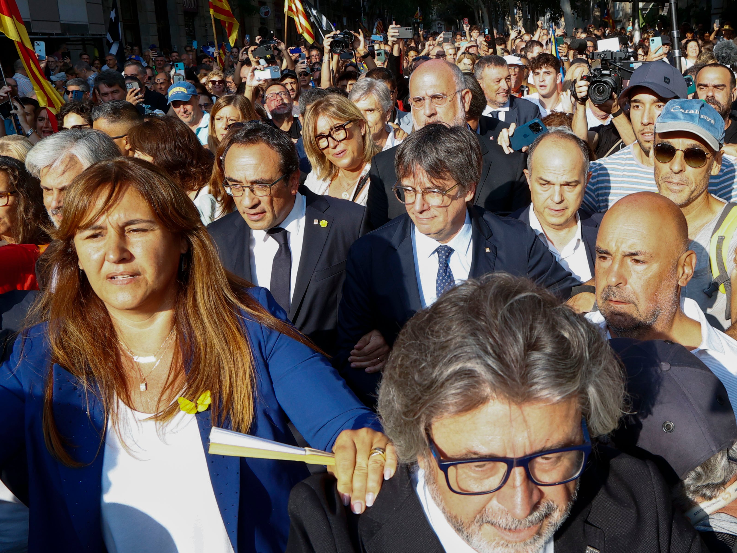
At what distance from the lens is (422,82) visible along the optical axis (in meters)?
4.95

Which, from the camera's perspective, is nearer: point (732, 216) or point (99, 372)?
point (99, 372)

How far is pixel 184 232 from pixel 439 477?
3.50ft

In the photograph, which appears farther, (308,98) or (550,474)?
(308,98)

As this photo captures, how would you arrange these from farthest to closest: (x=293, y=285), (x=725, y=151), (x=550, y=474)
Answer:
(x=725, y=151) → (x=293, y=285) → (x=550, y=474)

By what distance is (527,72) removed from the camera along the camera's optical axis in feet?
34.1

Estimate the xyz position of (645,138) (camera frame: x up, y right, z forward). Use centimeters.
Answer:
(79, 158, 411)

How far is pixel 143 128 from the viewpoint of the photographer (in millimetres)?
4515

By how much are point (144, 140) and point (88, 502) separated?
299 cm

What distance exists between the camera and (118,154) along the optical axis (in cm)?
394

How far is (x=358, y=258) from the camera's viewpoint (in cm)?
333

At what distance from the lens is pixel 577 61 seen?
8215 mm

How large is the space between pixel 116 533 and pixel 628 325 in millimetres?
1684

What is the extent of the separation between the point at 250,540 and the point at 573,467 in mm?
926

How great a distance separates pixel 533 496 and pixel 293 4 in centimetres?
1262

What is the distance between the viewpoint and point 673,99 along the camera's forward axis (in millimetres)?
3905

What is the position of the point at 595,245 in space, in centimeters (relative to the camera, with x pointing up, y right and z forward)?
(13, 91, 287)

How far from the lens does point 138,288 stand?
80.7 inches

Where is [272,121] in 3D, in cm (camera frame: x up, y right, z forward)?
(155, -97, 722)

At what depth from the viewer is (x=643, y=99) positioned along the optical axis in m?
4.27

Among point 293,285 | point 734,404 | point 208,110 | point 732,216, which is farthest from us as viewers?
point 208,110

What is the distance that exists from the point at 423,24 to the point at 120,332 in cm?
7278

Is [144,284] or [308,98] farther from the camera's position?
[308,98]
